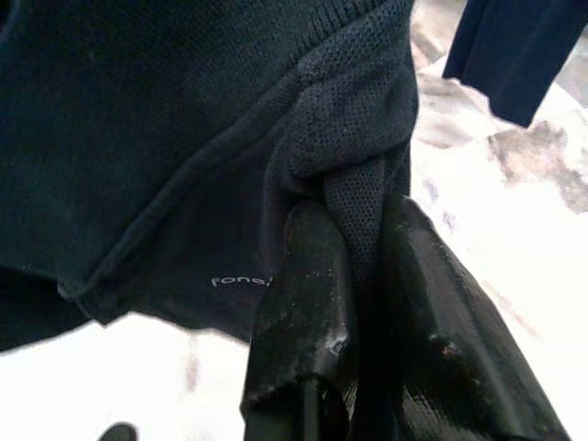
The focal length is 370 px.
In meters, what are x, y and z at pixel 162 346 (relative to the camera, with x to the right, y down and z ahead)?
(-0.262, 0.261, 0.729)

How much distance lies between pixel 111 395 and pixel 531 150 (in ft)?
3.842

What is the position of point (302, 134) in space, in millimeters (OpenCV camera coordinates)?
(2, -17, 77)

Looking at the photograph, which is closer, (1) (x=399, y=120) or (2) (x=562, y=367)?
(1) (x=399, y=120)

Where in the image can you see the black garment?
[165,139]

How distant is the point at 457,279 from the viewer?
6.1cm

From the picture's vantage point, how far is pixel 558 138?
1.044 m

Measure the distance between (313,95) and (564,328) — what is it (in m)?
0.964

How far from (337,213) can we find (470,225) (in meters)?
0.920

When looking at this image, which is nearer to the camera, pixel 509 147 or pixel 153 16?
pixel 153 16

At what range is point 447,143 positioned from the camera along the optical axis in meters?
1.019

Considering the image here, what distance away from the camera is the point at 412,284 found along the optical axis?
0.060 meters

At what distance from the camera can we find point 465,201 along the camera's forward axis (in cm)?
92.7

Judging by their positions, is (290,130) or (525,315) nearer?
(290,130)

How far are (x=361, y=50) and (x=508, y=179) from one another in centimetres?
104.8

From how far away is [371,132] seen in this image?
0.077m

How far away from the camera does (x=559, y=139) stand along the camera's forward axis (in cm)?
104.2

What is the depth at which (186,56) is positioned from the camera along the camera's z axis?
0.085 metres
